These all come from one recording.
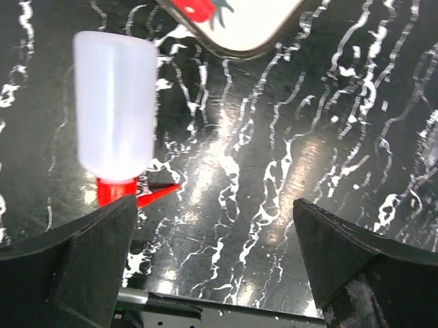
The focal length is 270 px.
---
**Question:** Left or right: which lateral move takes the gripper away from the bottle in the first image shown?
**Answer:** right

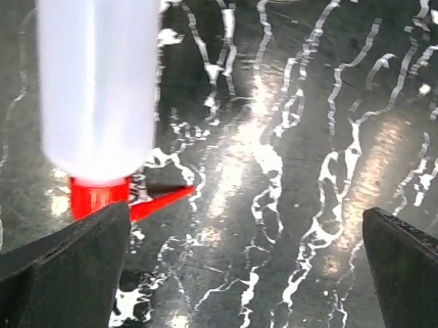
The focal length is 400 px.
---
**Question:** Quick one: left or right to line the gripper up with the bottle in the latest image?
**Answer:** left

